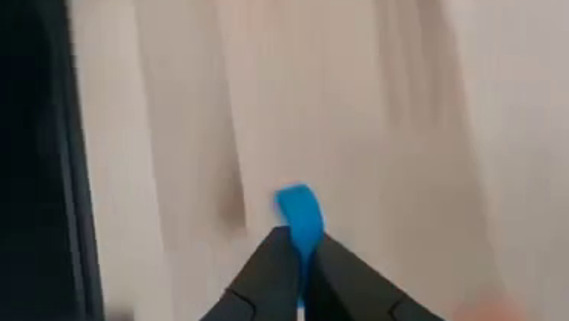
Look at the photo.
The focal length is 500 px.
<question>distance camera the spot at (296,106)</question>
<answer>205 mm</answer>
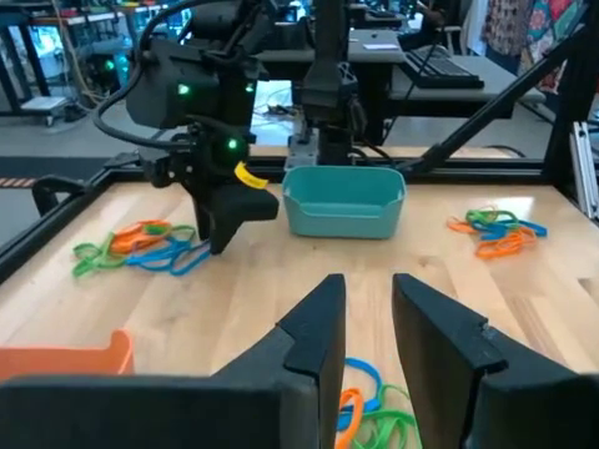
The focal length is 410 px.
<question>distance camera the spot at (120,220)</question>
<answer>569 mm</answer>
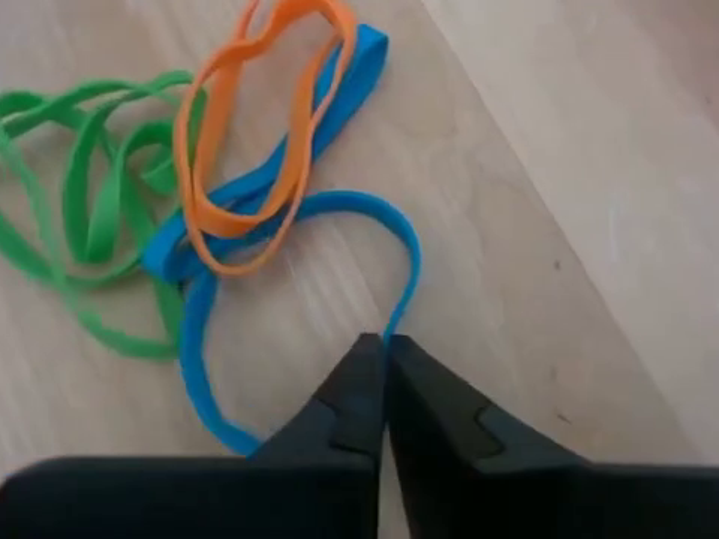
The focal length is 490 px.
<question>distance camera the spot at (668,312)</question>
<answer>106 mm</answer>
